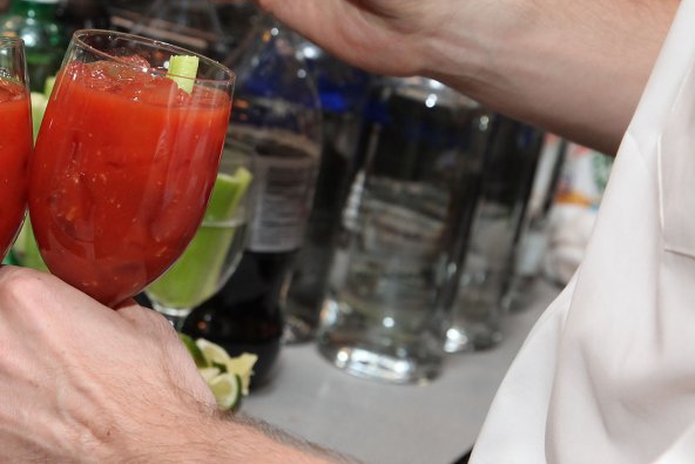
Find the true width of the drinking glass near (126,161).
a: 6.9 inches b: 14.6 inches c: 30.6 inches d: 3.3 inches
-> d
